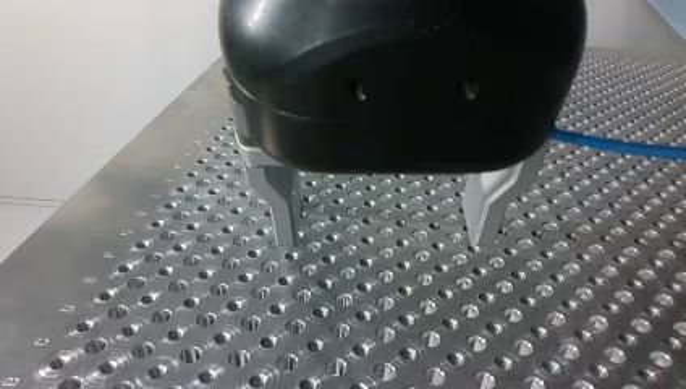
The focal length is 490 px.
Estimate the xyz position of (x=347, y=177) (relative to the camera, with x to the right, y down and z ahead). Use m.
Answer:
(-0.001, -0.022, 0.338)

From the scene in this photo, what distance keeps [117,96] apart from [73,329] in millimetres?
1206

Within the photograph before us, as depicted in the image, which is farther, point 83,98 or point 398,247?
point 83,98

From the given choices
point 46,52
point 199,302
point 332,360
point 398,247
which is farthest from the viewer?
point 46,52

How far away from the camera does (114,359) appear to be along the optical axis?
200mm

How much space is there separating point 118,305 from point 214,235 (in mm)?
64

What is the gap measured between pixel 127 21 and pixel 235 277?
1.122 metres

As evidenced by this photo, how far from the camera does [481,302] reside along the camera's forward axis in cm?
23.9

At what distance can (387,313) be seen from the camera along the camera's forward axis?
0.230 meters

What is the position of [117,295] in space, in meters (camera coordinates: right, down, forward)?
(-0.108, 0.040, 0.231)

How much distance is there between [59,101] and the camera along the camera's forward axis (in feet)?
4.220

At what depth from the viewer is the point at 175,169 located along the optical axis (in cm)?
33.7

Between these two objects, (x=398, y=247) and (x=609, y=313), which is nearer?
(x=609, y=313)

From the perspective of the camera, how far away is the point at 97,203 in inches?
11.70

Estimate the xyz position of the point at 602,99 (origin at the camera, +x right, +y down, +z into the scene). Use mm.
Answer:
(260, -112, 505)

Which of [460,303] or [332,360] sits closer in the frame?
[332,360]

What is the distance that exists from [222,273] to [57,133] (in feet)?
4.386

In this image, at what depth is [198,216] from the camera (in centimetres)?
29.0

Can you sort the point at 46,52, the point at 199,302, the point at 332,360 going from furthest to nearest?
1. the point at 46,52
2. the point at 199,302
3. the point at 332,360

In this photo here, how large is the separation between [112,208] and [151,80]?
1055 mm

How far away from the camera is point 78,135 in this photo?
1.341m

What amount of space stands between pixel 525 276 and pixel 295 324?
123 mm

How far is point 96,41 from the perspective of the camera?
1186 mm
